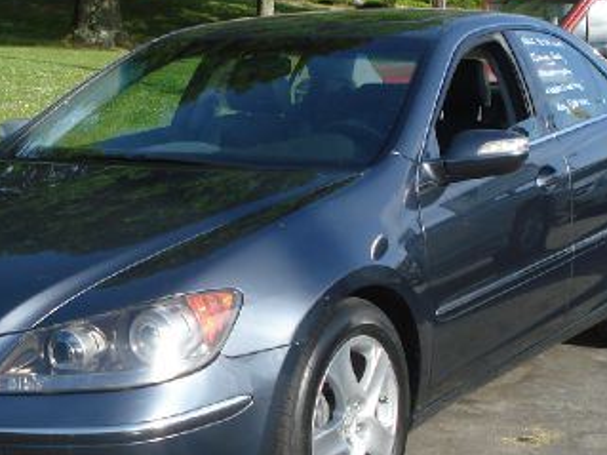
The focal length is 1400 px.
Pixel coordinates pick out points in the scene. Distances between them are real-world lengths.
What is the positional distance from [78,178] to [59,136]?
0.69m

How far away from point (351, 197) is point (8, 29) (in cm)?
3023

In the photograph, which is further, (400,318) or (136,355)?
(400,318)

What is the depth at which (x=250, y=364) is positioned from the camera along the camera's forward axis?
3.86m

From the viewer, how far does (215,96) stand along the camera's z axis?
17.8 ft

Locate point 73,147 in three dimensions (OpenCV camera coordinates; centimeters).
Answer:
(-90, -31, 539)

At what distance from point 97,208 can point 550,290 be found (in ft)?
6.61

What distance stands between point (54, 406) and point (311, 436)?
806 mm

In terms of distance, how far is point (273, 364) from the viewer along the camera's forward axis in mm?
3909

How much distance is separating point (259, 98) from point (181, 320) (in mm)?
1686

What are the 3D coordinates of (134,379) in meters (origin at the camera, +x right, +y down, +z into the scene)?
(-0.45, 0.40, 3.69)

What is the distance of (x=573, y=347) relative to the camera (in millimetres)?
6884

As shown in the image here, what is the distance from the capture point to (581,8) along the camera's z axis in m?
10.1

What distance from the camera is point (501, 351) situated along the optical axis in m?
5.28

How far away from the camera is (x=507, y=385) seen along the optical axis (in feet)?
20.3

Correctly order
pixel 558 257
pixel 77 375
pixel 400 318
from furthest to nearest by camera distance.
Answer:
pixel 558 257 → pixel 400 318 → pixel 77 375

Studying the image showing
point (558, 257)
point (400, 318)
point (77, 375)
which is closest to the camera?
point (77, 375)

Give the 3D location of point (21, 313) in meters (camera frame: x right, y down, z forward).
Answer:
(-0.77, 0.23, 3.76)

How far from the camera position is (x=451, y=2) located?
58738mm

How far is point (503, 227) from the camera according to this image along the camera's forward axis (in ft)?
17.0

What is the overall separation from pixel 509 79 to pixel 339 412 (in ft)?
6.83

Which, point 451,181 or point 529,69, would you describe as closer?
point 451,181
